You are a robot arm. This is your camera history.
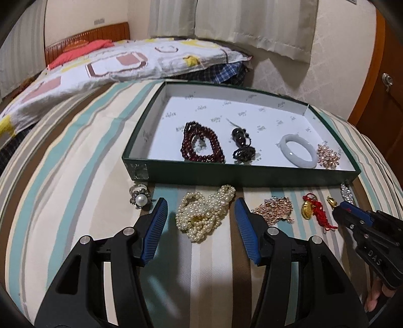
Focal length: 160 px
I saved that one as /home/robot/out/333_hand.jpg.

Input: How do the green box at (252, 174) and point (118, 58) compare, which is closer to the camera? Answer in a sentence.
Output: Between point (118, 58) and the green box at (252, 174), the nearer to the camera turns out to be the green box at (252, 174).
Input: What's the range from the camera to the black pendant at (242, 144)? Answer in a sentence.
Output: The black pendant at (242, 144) sits 193 mm from the camera.
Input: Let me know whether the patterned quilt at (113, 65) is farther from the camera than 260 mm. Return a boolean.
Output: True
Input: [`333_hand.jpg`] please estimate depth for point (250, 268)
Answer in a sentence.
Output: The depth of point (250, 268) is 102 mm.
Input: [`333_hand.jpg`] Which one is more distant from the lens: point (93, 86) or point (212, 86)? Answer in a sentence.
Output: Between point (93, 86) and point (212, 86), the greater distance from the camera belongs to point (93, 86).
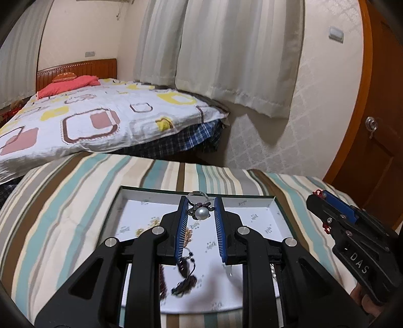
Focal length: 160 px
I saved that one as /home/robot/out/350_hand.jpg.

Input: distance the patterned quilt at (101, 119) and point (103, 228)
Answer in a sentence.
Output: As the crow flies, the patterned quilt at (101, 119) to point (103, 228) is 532 mm.
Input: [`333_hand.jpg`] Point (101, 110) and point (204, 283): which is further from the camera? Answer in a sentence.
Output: Of the pair point (101, 110) and point (204, 283), the one farther out is point (101, 110).
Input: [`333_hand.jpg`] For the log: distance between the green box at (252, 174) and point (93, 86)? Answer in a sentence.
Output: The estimated distance from point (93, 86) to the green box at (252, 174) is 535 mm.
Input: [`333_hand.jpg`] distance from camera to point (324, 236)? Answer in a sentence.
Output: The picture puts point (324, 236) at a depth of 117 mm.
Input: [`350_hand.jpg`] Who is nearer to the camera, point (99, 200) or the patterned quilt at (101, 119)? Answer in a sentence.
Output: Between point (99, 200) and the patterned quilt at (101, 119), the one that comes first in depth is point (99, 200).
